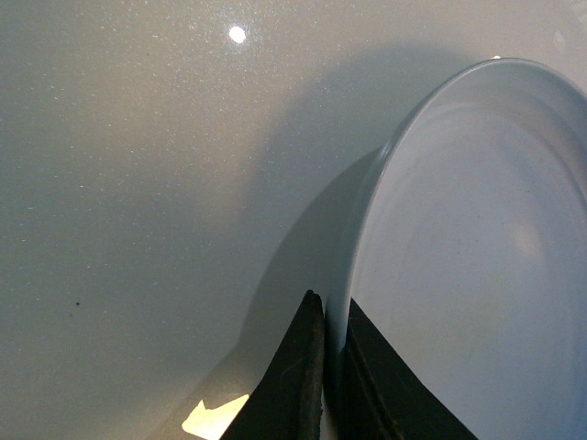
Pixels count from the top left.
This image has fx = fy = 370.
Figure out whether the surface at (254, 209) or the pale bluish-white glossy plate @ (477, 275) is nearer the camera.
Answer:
the surface at (254, 209)
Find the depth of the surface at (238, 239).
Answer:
4.4 inches
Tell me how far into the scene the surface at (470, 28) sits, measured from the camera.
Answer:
6.9 inches
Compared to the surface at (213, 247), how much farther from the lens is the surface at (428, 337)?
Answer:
0.8 inches
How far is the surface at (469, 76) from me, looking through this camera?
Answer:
4.5 inches
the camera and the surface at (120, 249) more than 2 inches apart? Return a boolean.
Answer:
true
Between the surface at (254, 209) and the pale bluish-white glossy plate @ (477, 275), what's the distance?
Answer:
3.7 inches
